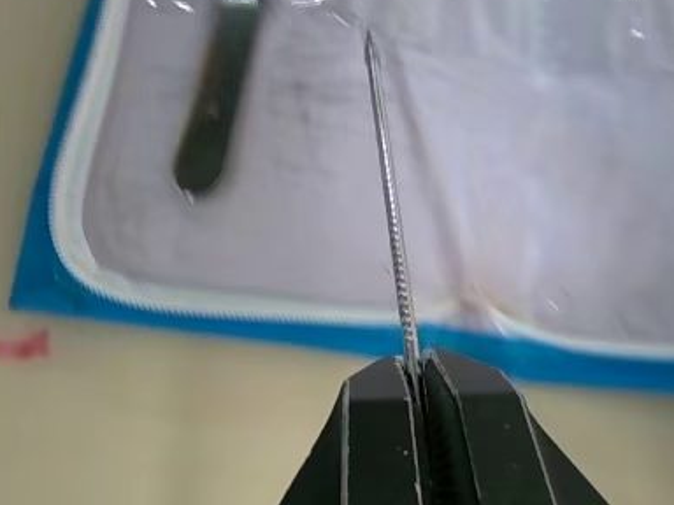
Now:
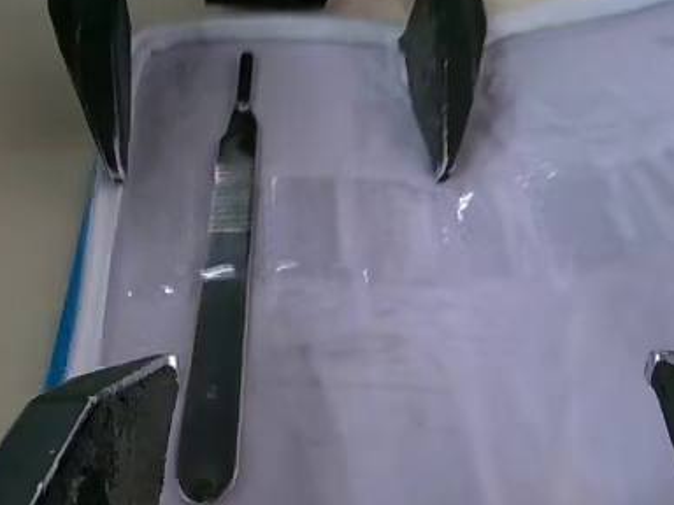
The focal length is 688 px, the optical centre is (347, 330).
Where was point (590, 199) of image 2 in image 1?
[592, 7]
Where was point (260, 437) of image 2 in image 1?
[249, 155]
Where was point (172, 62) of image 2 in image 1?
out of view
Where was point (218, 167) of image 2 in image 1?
out of view
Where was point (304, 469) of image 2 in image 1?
[281, 189]
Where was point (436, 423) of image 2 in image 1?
[398, 176]
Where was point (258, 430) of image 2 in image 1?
[249, 149]
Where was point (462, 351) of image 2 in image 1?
[436, 121]
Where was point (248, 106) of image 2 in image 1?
out of view
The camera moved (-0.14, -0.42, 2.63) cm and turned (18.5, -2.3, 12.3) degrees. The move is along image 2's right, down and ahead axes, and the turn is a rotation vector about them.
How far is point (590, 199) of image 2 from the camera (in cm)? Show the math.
Match in image 1: (592, 7)
Lens distortion: small
Corrected for the turn = (592, 7) rotated by (-18.5, 2.3, -12.3) degrees = (552, 204)
Parallax in x = 552 − 590 = -38 px
Pixels from centre = 552 − 347 = 205 px
Depth = (focal length × move right − pixels from centre × move ahead) ÷ parallax = (688 × (-0.14) − 205 × 2.63) ÷ (-38) = (-96.32 − 539.15) ÷ (-38) = -635.47 ÷ (-38) = 16.7 cm
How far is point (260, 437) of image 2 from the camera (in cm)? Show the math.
Match in image 1: (249, 155)
Lens distortion: small
Corrected for the turn = (249, 155) rotated by (-18.5, 2.3, -12.3) degrees = (269, 401)
Parallax in y = 401 − 437 = -36 px
Pixels from centre = 401 − 330 = 71 px
Depth = (focal length × move down − pixels from centre × move ahead) ÷ parallax = (688 × (-0.42) − 71 × 2.63) ÷ (-36) = (-288.96 − 186.73) ÷ (-36) = -475.69 ÷ (-36) = 13.2 cm
